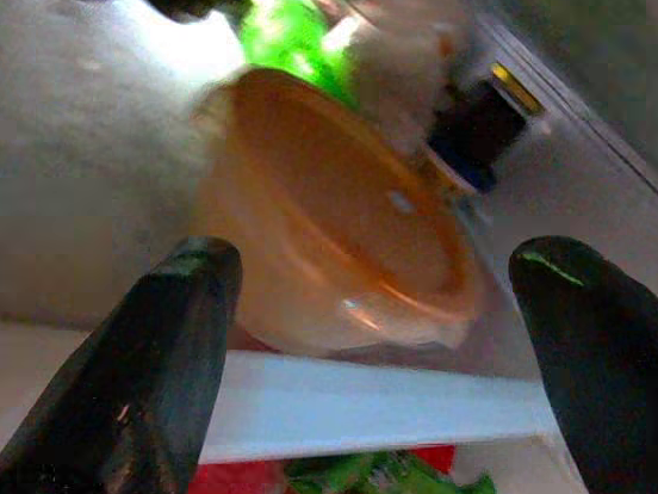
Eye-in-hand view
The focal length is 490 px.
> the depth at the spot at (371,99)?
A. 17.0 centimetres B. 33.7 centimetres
B
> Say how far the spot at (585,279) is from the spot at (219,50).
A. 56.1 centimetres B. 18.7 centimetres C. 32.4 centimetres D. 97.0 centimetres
C
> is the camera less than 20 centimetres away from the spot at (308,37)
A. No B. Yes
A
